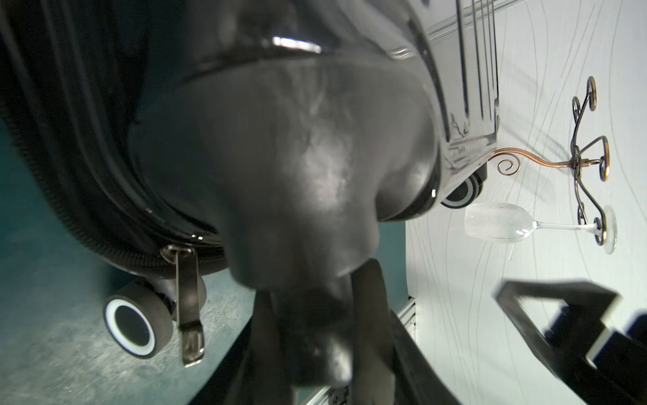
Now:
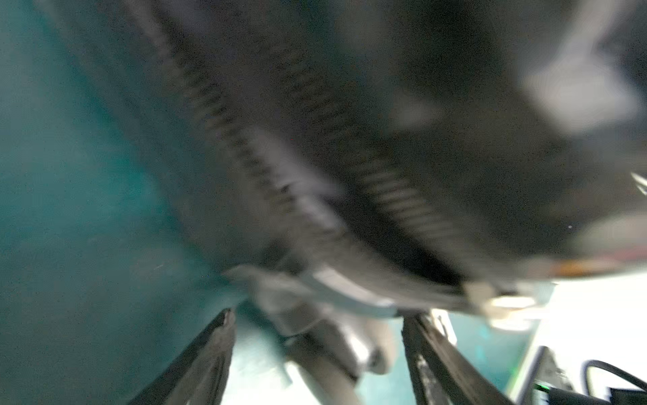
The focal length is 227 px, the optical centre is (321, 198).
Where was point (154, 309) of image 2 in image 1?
[106, 285]
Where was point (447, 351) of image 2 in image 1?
moved
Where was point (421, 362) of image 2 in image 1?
moved
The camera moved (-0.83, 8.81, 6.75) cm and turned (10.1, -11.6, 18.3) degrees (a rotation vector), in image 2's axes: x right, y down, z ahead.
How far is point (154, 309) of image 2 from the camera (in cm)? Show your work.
In image 1: (106, 285)
Lens distortion: small, but non-square pixels can throw off triangulation
Depth by eye ≈ 13.0 cm
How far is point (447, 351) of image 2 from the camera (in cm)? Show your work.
In image 1: it moved, so can't triangulate
Depth by eye ≈ 7.2 cm
